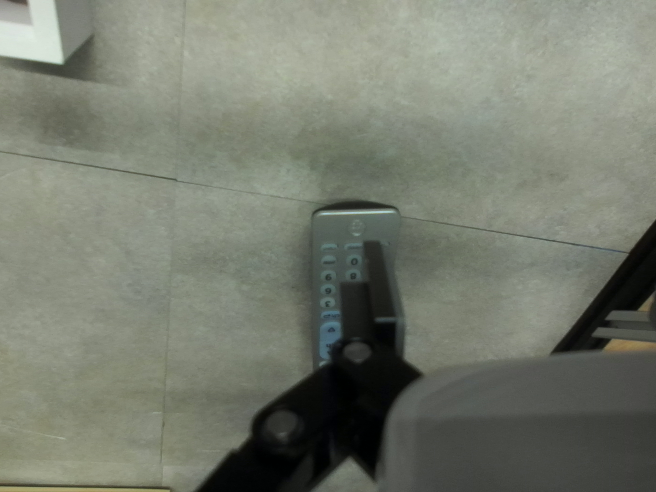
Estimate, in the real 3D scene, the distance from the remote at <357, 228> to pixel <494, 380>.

19.3 centimetres

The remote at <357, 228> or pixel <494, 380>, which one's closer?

pixel <494, 380>

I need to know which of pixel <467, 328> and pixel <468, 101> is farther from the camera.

pixel <467, 328>

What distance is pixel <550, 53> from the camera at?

23.8 centimetres

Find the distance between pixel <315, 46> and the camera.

22.9 centimetres

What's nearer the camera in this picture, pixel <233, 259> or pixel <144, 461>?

pixel <233, 259>

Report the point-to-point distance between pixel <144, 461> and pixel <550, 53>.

47.1 centimetres

